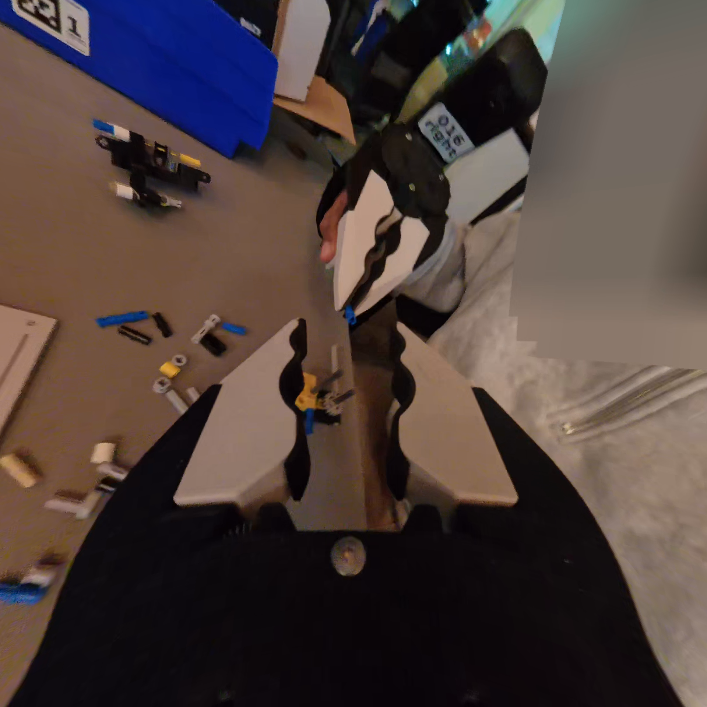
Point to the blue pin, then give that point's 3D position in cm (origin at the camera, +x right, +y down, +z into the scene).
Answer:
[350,314], at (-0.2, -2.4, 18.0)

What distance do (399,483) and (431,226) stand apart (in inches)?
8.34

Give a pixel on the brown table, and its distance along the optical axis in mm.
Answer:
(229, 248), 252 mm

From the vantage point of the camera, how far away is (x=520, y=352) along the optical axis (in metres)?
0.260

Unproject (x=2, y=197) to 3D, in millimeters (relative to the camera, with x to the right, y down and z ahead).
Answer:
(-195, -87, 165)

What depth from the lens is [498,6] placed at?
10.613ft

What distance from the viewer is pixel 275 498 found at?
0.068 meters

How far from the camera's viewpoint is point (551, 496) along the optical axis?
63 mm

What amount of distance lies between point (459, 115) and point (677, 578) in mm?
302

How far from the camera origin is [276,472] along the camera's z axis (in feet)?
0.222

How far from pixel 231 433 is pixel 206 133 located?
327mm

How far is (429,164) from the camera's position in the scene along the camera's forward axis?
0.235m

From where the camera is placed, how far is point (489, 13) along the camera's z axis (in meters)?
3.300

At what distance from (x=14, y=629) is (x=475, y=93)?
0.337m

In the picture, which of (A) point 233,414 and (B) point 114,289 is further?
(B) point 114,289

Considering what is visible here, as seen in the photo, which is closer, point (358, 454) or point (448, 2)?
point (358, 454)

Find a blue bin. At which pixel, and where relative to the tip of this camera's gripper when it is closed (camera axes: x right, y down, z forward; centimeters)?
[172, 65], offset (-14.4, -21.4, 8.3)

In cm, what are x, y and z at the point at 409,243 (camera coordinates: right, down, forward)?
(4.1, -8.0, 21.7)

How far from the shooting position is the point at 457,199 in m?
2.631

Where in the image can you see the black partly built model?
(153, 160)
